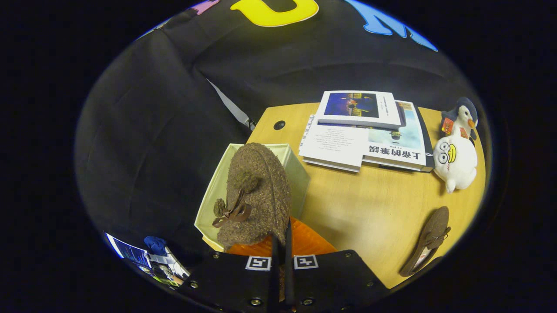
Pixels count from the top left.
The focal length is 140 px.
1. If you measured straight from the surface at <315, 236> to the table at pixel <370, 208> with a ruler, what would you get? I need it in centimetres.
27.7
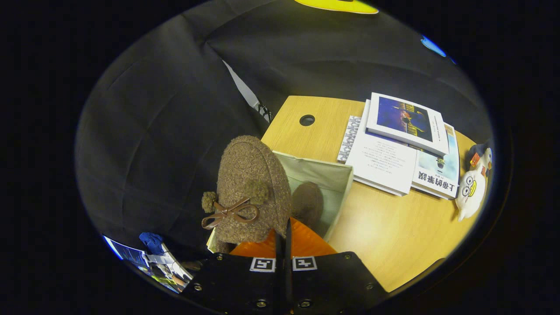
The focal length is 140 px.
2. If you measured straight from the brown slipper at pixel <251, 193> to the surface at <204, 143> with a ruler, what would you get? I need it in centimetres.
73.0
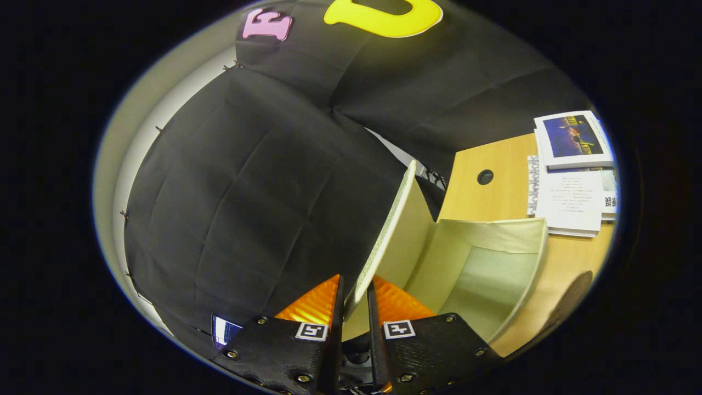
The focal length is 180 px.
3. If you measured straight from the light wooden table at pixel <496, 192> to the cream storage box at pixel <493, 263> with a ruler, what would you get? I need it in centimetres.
22.7
